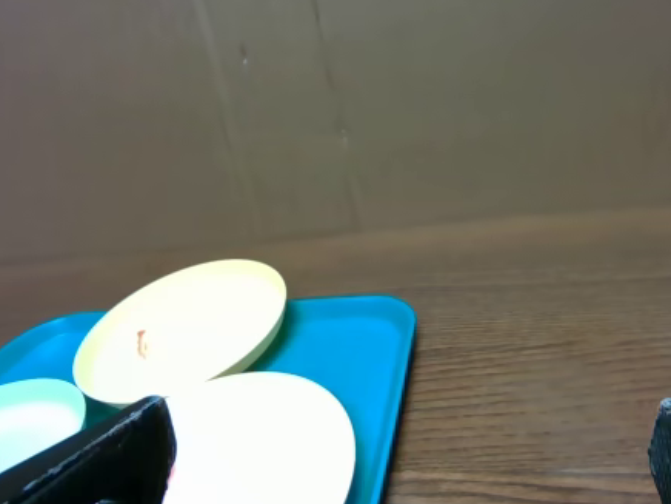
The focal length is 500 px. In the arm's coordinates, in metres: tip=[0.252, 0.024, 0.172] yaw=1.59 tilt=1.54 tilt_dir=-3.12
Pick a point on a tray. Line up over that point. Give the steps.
Tray: pixel (370, 350)
Where the gripper would land: below the image
Error right in the image ≈ -0.062 m
Error up in the image ≈ 0.264 m
Image right, in the arm's axes = (cos(yaw), sin(yaw)) = (cos(1.59), sin(1.59)) = (-0.019, 1.000)
Image up, in the arm's axes = (-sin(yaw), cos(yaw)) = (-1.000, -0.019)
Move = error right × image right + error up × image up = -0.062 × (-0.019, 1.000) + 0.264 × (-1.000, -0.019) = (-0.263, -0.067) m
New position = tip + move = (0.252, 0.024) + (-0.263, -0.067) = (-0.011, -0.043) m
Distance to move = √((-0.263)² + (-0.067)²) = 0.271 m
Lined up to begin with (within 0.02 m)? 0.271 ≥ 0.02, so no
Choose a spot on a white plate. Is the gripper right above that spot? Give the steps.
White plate: pixel (254, 444)
Where the gripper would land: below the image
Error right in the image ≈ -0.135 m
Error up in the image ≈ 0.172 m
Image right, in the arm's axes = (cos(yaw), sin(yaw)) = (cos(1.59), sin(1.59)) = (-0.019, 1.000)
Image up, in the arm's axes = (-sin(yaw), cos(yaw)) = (-1.000, -0.019)
Move = error right × image right + error up × image up = -0.135 × (-0.019, 1.000) + 0.172 × (-1.000, -0.019) = (-0.169, -0.138) m
New position = tip + move = (0.252, 0.024) + (-0.169, -0.138) = (0.083, -0.114) m
Distance to move = √((-0.169)² + (-0.138)²) = 0.218 m
Lined up (within 0.02 m)? 0.218 ≥ 0.02, so no
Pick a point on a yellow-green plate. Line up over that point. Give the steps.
Yellow-green plate: pixel (185, 329)
Where the gripper would land: below the image
Error right in the image ≈ -0.242 m
Error up in the image ≈ 0.316 m
Image right, in the arm's axes = (cos(yaw), sin(yaw)) = (cos(1.59), sin(1.59)) = (-0.019, 1.000)
Image up, in the arm's axes = (-sin(yaw), cos(yaw)) = (-1.000, -0.019)
Move = error right × image right + error up × image up = -0.242 × (-0.019, 1.000) + 0.316 × (-1.000, -0.019) = (-0.311, -0.248) m
New position = tip + move = (0.252, 0.024) + (-0.311, -0.248) = (-0.059, -0.224) m
Distance to move = √((-0.311)² + (-0.248)²) = 0.398 m
Lined up to begin with (within 0.02 m)? 0.398 ≥ 0.02, so no
